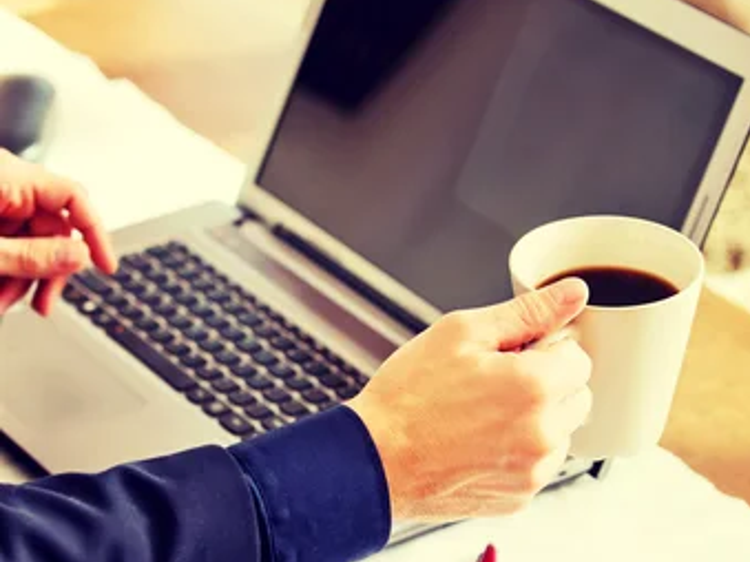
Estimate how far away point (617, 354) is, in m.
1.687
